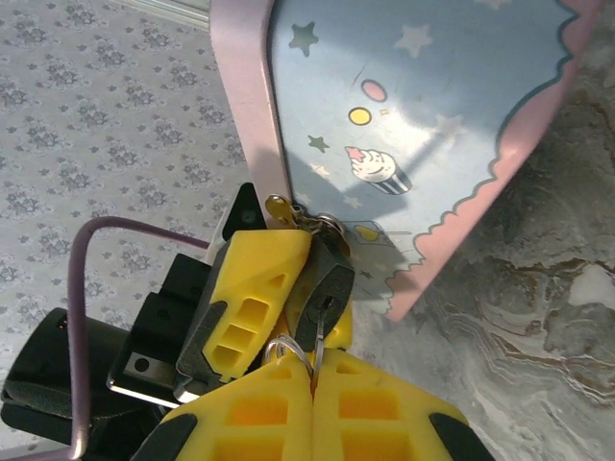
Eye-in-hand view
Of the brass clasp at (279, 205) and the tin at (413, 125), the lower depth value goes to the tin.
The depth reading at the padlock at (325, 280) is 12 cm.
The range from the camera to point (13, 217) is 61 cm.
